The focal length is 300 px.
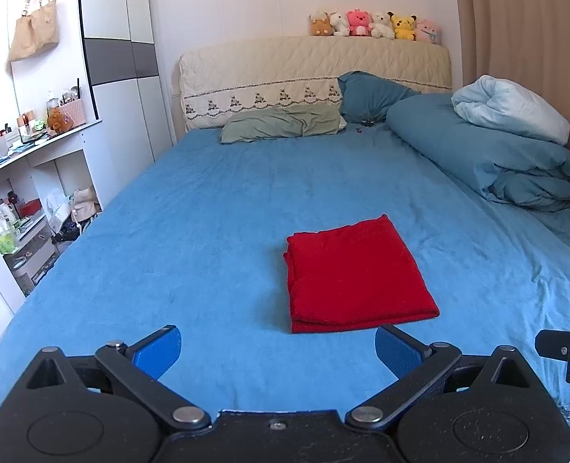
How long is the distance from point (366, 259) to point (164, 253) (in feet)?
1.388

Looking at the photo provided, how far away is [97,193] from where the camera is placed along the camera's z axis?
108.8 cm

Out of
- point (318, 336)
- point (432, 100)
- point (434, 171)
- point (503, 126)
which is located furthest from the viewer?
point (432, 100)

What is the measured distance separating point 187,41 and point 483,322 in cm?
202.1

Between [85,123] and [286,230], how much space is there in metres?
1.012

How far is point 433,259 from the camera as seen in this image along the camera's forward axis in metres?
0.522

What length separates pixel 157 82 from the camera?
161.6 cm

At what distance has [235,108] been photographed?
1.747 metres

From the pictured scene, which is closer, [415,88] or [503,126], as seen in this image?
[503,126]

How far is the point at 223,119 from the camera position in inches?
70.15

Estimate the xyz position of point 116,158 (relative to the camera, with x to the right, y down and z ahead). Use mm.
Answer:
(-775, -352, 1218)

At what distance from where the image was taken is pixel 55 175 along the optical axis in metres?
1.095

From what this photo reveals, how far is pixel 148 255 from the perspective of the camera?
624 mm

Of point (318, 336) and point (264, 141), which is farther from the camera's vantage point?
point (264, 141)

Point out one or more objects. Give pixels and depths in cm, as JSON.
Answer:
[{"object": "bunched blue duvet", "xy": [496, 156], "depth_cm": 67.9}, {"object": "blue bed sheet", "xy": [200, 229], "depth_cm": 70.9}, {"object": "red garment", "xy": [356, 275], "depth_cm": 48.4}, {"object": "green pillow", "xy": [281, 124], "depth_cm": 150.1}]

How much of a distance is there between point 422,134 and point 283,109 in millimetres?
836

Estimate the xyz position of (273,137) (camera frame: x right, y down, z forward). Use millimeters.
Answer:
(-58, -487, 1507)

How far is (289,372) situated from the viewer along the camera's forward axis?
0.349 metres
